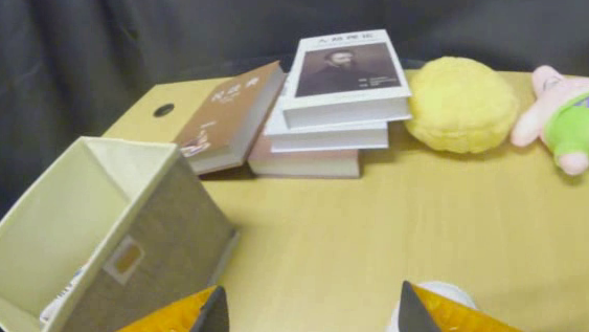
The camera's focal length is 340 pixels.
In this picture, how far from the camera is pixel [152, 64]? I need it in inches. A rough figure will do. approx. 41 in
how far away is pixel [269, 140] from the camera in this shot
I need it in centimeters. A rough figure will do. approx. 51 cm
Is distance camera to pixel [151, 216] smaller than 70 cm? yes
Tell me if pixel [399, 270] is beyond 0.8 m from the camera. no
